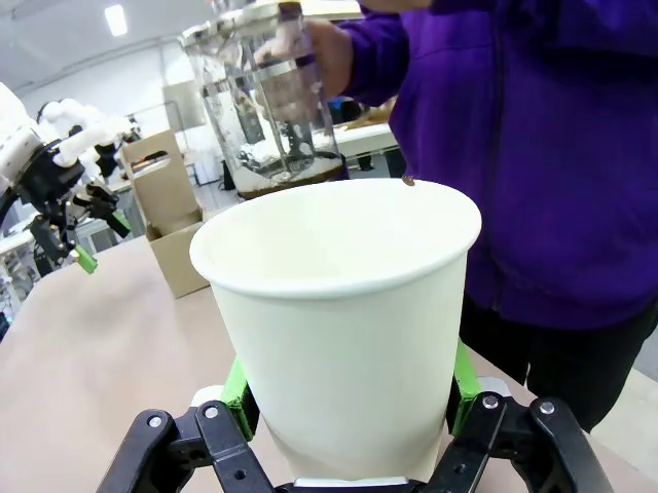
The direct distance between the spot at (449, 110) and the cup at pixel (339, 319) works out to 11.3 inches.
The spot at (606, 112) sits 7.9 inches from the camera.
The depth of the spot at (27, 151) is 13.4 inches.
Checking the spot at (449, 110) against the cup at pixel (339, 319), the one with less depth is the cup at pixel (339, 319).
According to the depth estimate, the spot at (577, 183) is 9.3 inches from the camera.
